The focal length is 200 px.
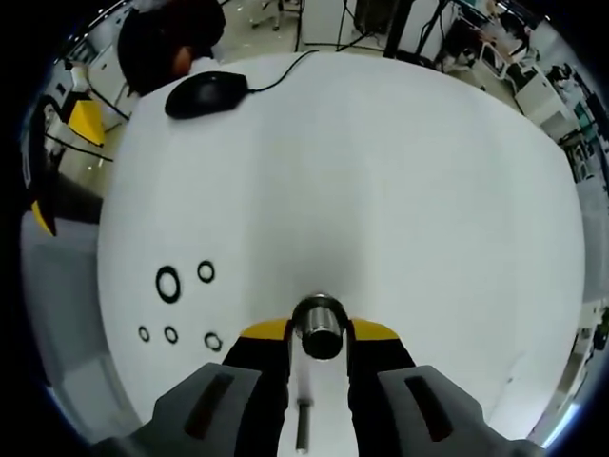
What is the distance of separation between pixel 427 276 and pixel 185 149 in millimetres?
262

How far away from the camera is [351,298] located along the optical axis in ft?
0.48

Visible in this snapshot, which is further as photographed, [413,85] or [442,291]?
[413,85]

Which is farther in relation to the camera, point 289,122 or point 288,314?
point 289,122

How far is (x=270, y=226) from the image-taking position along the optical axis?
15.5 cm

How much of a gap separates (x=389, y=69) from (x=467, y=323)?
30.6cm

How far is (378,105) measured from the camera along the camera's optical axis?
0.17 meters

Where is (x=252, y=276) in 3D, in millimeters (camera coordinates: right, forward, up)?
(-46, 150, -34)

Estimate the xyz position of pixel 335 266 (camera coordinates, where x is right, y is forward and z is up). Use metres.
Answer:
(0.018, 0.151, -0.025)

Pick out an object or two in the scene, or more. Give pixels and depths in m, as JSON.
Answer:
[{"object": "large upright bolt", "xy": [321, 322], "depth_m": 0.093}, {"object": "black mouse", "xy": [207, 95], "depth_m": 0.153}]

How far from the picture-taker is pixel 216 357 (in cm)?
13.9

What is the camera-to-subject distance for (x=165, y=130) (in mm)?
173

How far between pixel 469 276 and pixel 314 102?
23.0 centimetres

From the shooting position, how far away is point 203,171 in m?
0.16

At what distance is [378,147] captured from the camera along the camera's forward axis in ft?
0.54

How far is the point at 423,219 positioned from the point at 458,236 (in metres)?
0.04

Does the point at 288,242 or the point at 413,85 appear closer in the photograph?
the point at 288,242

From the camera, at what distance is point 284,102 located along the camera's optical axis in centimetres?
17.3
